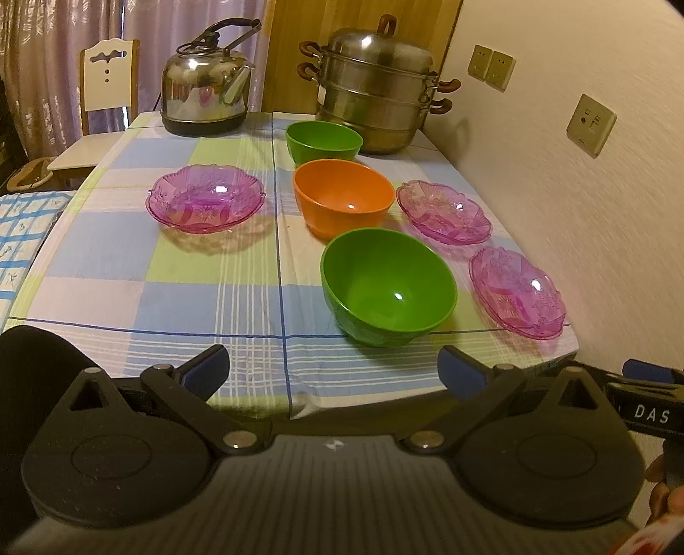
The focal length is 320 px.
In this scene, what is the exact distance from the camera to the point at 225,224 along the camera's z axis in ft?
1.324

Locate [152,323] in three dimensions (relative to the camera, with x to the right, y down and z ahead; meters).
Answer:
(-0.205, 0.059, 0.318)

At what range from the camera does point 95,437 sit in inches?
1.89

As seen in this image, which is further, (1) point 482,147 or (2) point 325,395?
(1) point 482,147

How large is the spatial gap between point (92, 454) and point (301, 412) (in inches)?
10.78

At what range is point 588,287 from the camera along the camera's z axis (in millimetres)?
404

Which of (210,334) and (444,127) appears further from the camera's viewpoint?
(444,127)

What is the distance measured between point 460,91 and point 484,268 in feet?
1.854

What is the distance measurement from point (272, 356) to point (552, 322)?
1.292 feet

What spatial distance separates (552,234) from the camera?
1.595 ft

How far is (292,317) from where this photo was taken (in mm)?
366

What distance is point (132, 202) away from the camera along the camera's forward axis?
0.450m

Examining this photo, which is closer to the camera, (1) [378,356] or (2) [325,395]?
(2) [325,395]

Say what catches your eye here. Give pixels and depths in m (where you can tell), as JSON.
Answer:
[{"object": "white chair", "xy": [107, 80], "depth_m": 1.124}, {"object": "steel kettle", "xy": [205, 97], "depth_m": 0.591}, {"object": "orange bowl", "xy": [343, 202]}, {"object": "stacked steel steamer pot", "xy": [375, 98], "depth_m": 0.601}, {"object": "checked tablecloth", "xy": [128, 273], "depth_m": 0.355}]

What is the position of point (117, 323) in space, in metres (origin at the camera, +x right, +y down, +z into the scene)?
(-0.248, 0.060, 0.304)

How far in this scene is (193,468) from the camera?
0.155 feet

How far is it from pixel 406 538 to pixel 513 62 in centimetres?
79.0

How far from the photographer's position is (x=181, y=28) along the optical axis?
1.127 meters
